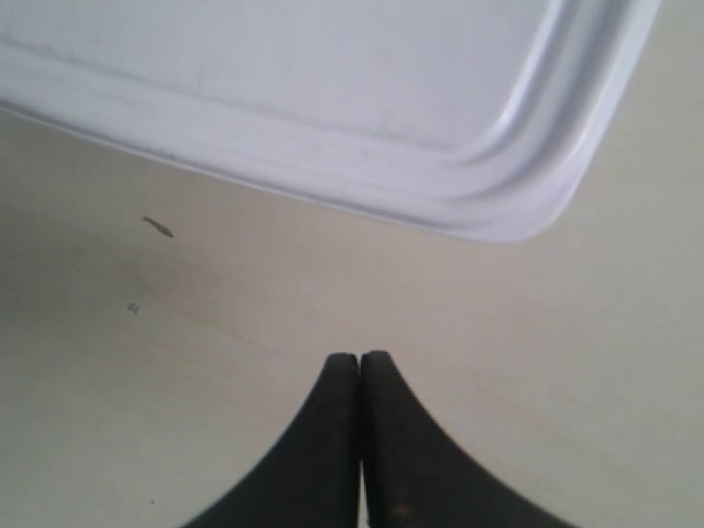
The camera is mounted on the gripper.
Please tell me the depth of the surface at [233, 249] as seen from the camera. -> Approximately 19.0cm.
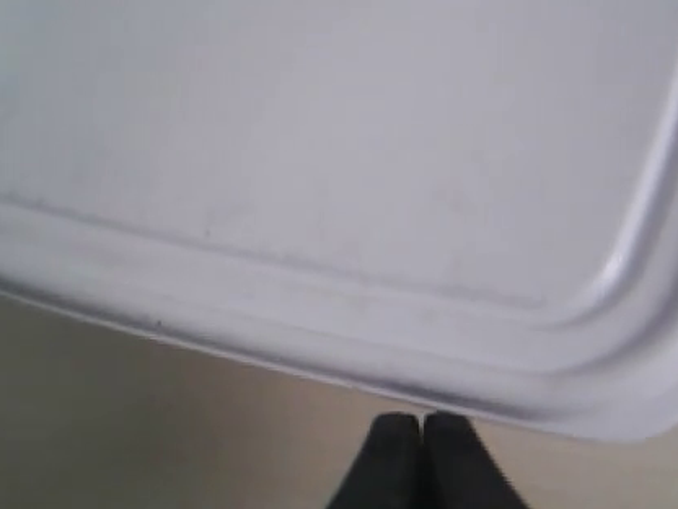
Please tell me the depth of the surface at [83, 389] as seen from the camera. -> Approximately 21.6cm.
